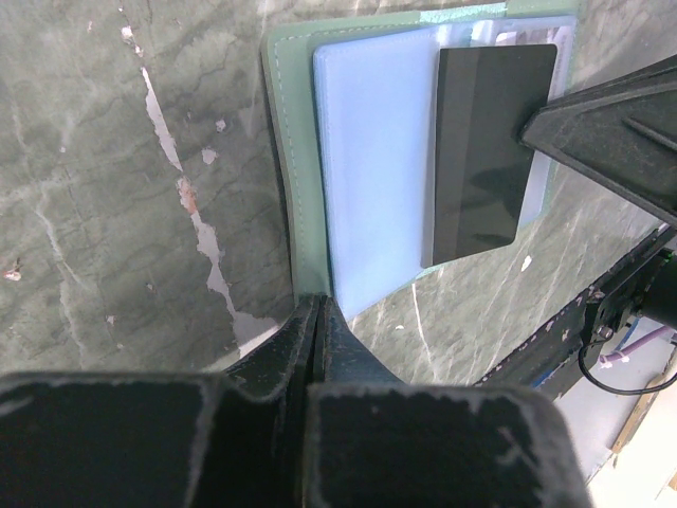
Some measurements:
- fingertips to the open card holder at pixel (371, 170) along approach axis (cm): 2.8
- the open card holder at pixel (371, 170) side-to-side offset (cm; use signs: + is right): +1.0
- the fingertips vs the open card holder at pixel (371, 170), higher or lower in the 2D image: lower
